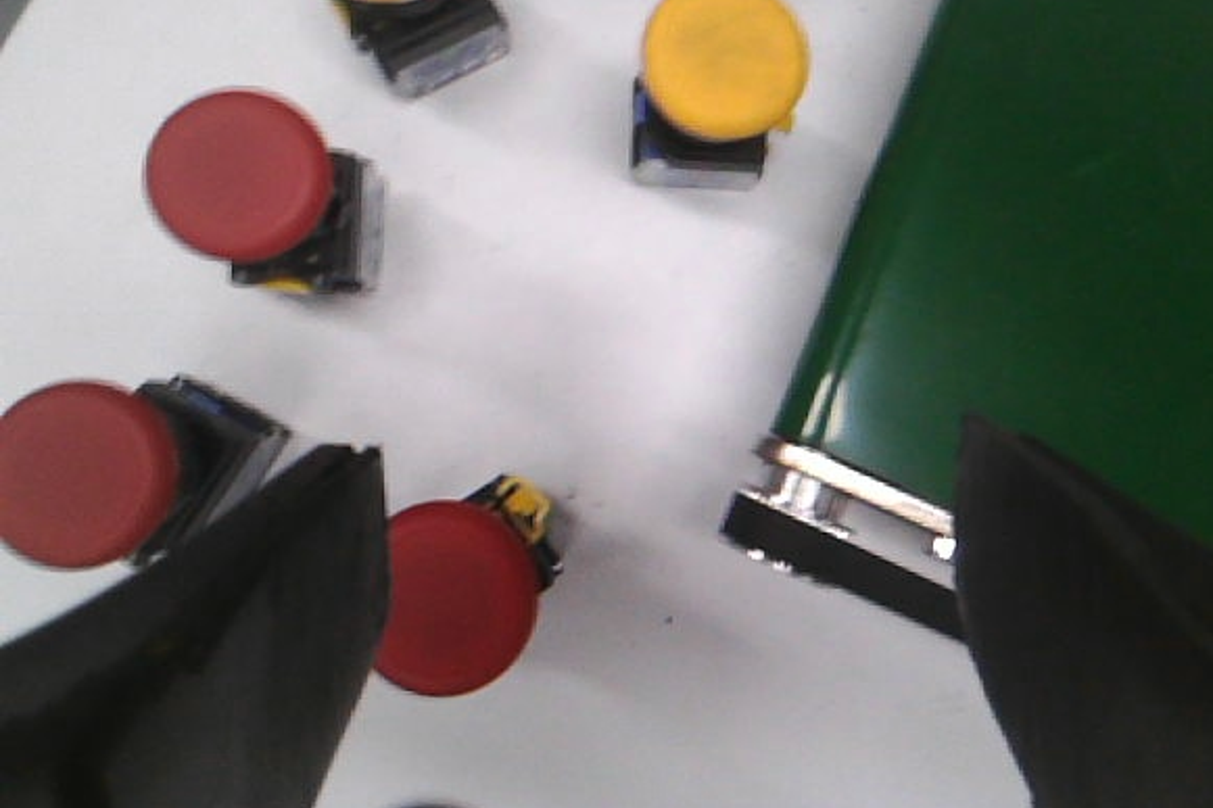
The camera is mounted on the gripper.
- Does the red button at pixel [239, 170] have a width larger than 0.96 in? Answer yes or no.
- yes
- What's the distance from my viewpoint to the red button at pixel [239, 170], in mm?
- 219 mm
